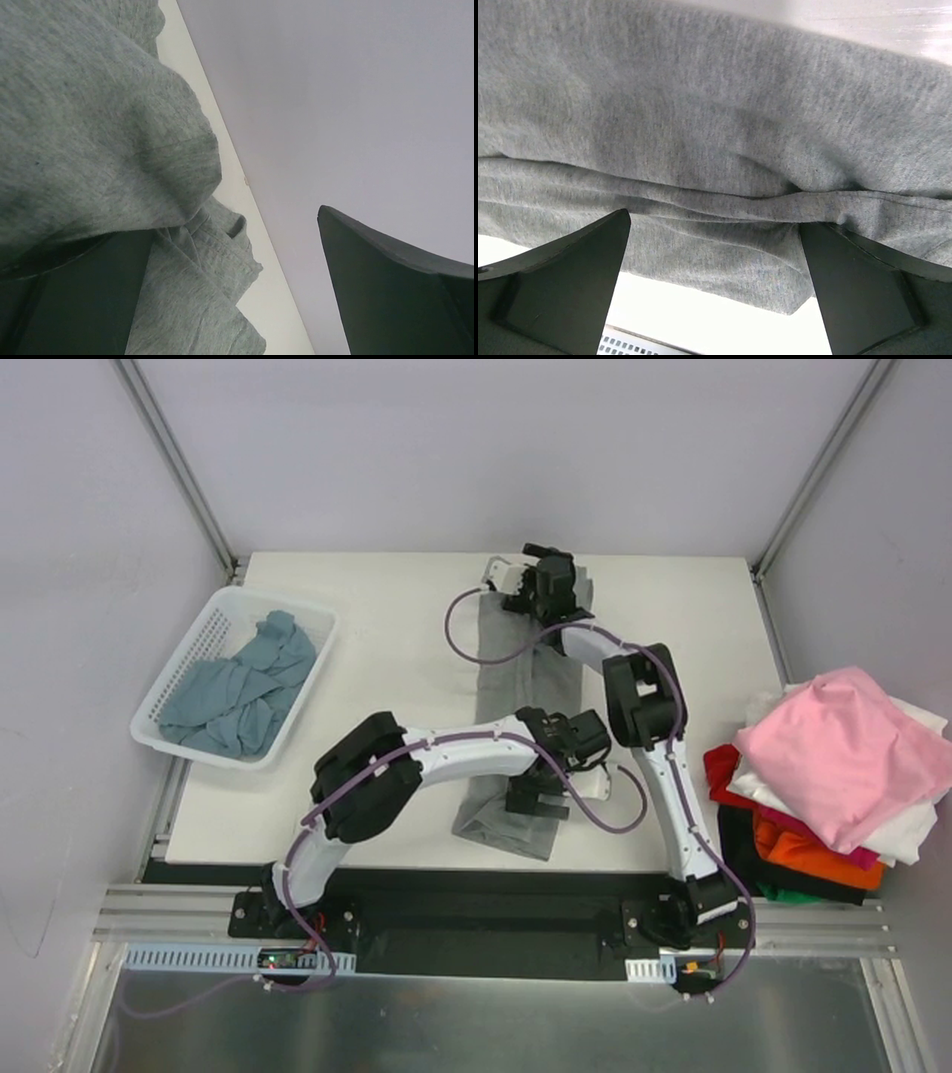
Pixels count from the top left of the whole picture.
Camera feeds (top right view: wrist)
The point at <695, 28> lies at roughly 9 centimeters from the camera.
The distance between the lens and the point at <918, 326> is 6 centimeters.
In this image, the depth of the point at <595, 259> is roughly 11 centimeters.
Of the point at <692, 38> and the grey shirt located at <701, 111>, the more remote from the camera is the grey shirt located at <701, 111>.
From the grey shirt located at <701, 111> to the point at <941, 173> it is 9 centimeters.
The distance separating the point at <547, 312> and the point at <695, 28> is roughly 10 centimeters.
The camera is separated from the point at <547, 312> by 8 centimeters.
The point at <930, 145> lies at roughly 10 centimeters from the camera.
